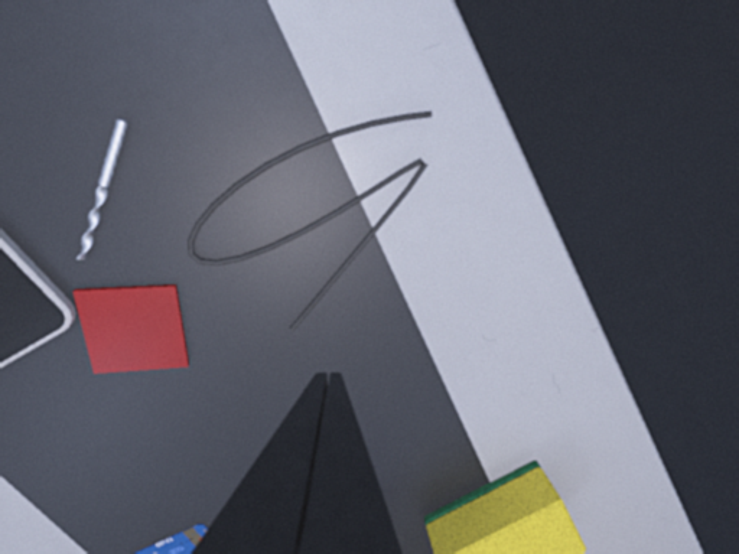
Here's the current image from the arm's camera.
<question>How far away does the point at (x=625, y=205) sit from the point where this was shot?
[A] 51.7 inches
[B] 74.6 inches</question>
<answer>A</answer>
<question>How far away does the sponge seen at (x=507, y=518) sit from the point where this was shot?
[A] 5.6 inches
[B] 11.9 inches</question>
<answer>B</answer>
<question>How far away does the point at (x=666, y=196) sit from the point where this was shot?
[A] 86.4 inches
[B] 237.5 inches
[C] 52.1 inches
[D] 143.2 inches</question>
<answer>C</answer>
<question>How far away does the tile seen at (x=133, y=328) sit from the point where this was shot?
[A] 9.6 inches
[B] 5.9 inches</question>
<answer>A</answer>
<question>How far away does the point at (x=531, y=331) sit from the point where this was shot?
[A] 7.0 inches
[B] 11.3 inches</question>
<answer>B</answer>
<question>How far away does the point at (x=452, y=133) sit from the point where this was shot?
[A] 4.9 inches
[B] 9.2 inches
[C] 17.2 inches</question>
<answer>B</answer>
